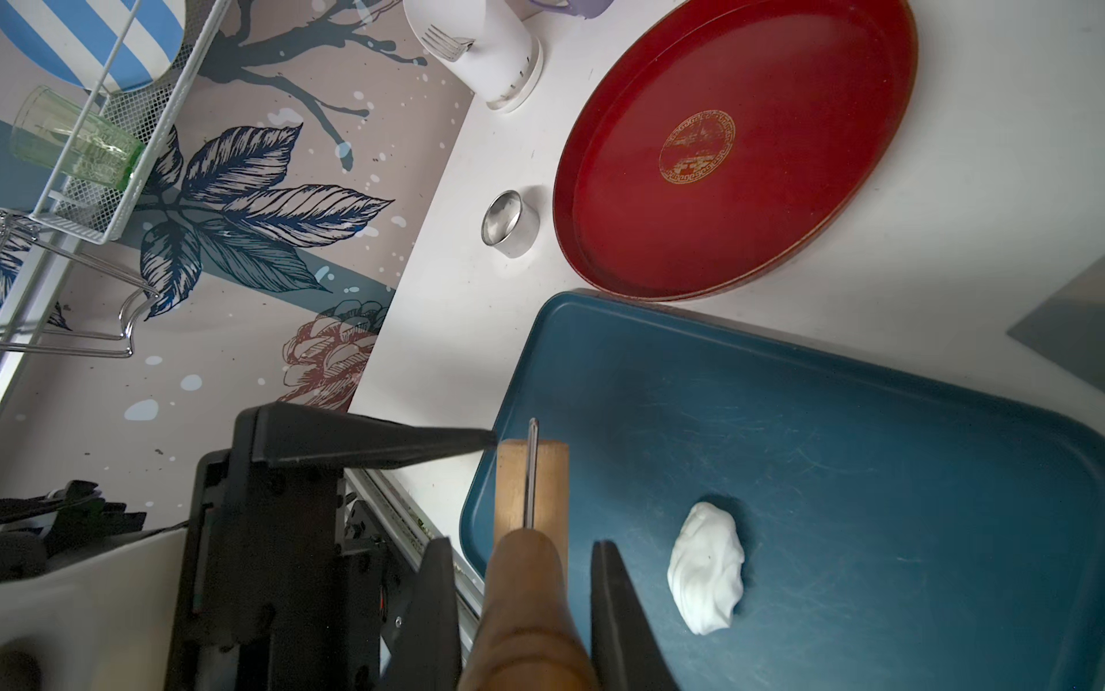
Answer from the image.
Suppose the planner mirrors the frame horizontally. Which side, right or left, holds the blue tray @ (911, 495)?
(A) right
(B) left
B
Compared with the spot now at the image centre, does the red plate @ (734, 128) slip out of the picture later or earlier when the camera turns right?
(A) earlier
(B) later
B
